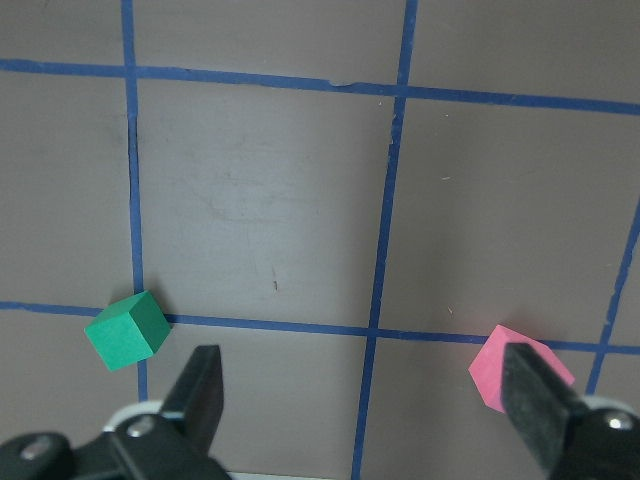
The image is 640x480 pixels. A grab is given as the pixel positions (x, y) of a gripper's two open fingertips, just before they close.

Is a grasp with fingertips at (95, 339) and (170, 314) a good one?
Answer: Yes

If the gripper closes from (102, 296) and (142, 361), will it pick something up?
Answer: Yes

